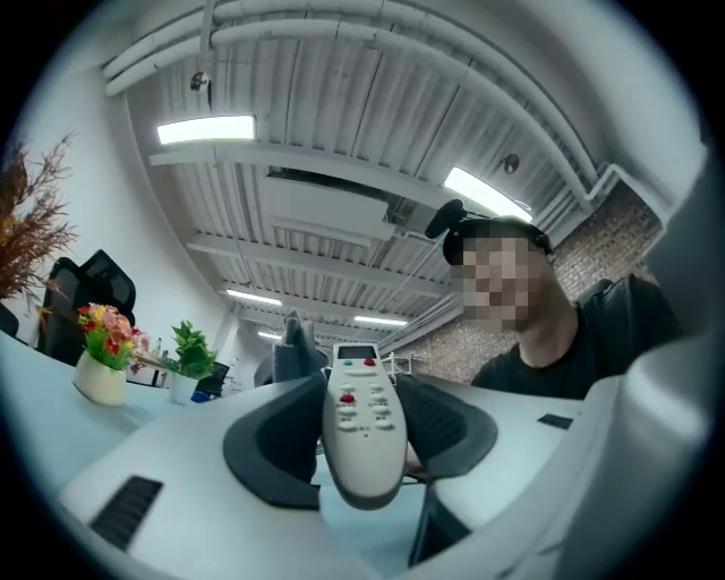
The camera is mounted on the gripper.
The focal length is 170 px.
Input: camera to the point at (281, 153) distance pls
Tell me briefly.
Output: The distance from the camera to the point at (281, 153) is 1518 mm.
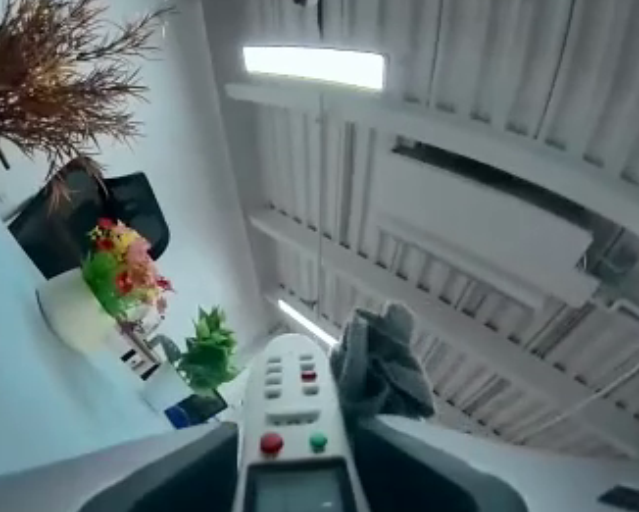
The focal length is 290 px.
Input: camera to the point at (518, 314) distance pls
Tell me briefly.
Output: The distance from the camera to the point at (518, 314) is 2662 mm.
